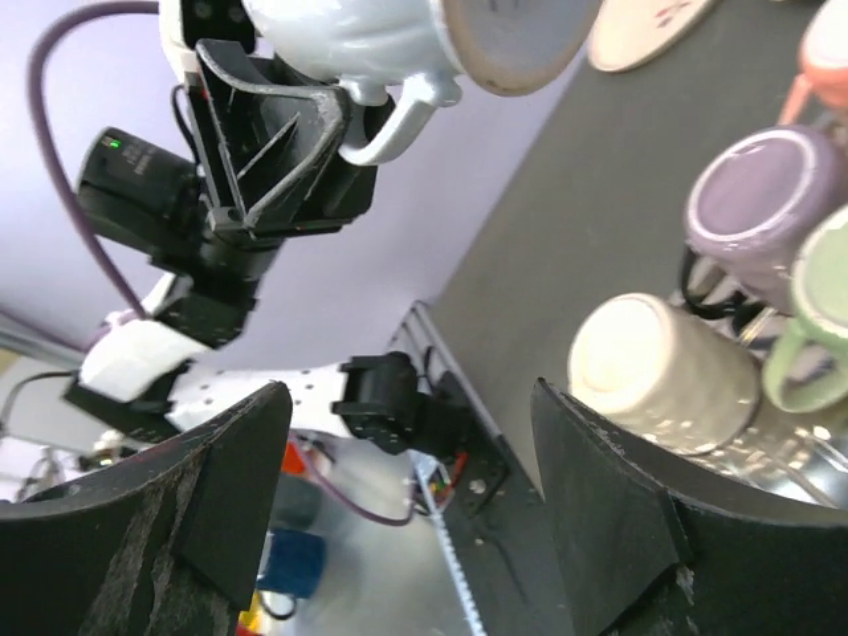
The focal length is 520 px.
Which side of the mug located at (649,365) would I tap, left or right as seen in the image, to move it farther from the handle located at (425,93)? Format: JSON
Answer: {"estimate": "left"}
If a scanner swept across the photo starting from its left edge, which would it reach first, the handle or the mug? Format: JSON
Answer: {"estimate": "the handle"}
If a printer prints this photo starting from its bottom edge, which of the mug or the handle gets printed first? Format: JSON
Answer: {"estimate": "the mug"}
